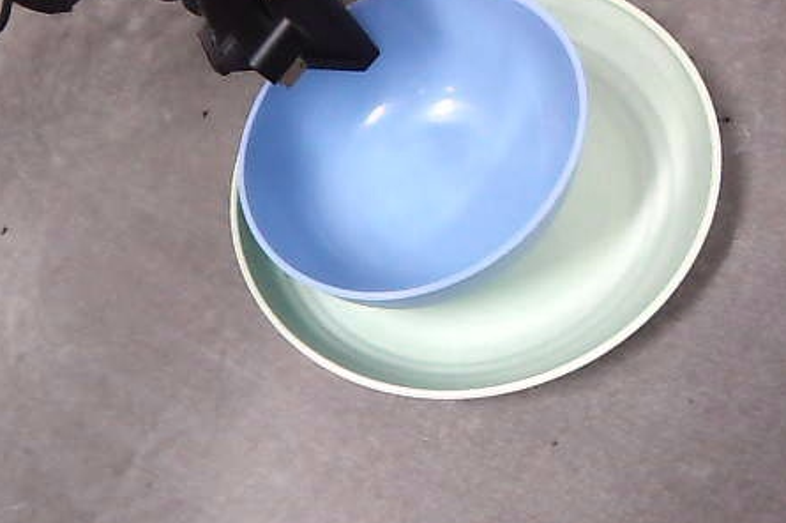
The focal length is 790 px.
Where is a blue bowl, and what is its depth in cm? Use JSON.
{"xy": [396, 175], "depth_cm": 36.4}
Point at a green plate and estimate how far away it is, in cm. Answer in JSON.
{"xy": [585, 281], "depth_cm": 33.0}
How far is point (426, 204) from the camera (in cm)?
35.7
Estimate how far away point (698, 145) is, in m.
0.32
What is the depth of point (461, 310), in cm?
34.0
